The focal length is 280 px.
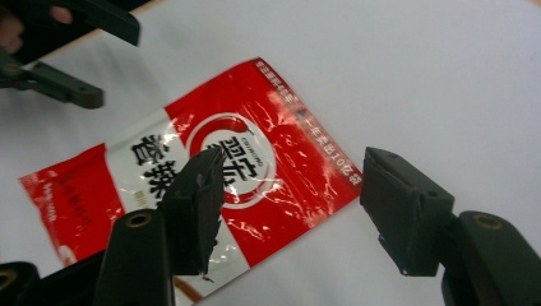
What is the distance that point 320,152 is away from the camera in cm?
21.1

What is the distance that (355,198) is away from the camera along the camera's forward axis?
194 mm

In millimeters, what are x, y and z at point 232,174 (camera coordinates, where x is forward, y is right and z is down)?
(208, -28, 16)

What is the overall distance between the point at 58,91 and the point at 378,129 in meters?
0.226

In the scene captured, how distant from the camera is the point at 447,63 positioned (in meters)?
0.238

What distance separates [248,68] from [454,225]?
0.712ft

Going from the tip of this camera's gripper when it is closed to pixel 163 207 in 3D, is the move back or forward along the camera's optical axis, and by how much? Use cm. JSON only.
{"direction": "back", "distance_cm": 4.3}

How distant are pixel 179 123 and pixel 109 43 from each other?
0.142m

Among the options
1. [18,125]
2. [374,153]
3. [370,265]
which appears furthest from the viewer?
[18,125]

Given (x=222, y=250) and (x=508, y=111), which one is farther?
(x=508, y=111)

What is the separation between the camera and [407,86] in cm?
23.3

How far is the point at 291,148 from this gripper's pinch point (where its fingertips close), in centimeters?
10.3

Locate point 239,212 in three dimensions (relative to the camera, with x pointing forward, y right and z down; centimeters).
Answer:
(19.8, -2.2, 4.3)

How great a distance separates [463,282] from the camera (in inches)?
2.44

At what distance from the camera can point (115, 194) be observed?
0.206 meters

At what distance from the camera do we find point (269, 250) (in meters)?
0.187

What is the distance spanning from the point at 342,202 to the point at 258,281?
0.078 metres

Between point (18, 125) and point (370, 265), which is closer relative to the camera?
point (370, 265)

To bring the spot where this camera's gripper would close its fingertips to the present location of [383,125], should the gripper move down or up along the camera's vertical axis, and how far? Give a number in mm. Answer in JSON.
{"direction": "up", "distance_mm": 28}

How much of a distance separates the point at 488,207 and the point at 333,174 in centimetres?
10.6

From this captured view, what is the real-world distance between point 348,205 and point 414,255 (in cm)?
12.6

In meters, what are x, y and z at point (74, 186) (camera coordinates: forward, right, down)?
(0.211, -0.150, 0.026)

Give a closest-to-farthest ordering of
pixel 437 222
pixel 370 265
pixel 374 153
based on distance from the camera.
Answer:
pixel 437 222 < pixel 374 153 < pixel 370 265

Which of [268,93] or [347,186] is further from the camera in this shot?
[268,93]

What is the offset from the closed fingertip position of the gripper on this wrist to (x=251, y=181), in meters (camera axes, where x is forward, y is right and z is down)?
(0.093, -0.022, 0.015)

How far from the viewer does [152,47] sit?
0.284 metres

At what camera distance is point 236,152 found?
21.8cm
